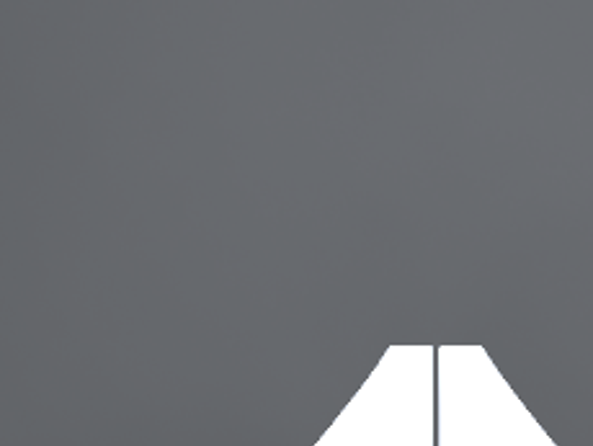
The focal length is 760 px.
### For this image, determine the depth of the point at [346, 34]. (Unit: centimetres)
12.6 cm

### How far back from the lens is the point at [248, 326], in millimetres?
142 mm

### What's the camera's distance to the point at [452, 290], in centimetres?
12.6 cm

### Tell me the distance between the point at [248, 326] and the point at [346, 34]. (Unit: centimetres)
5.4 cm

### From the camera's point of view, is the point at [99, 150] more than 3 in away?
Yes

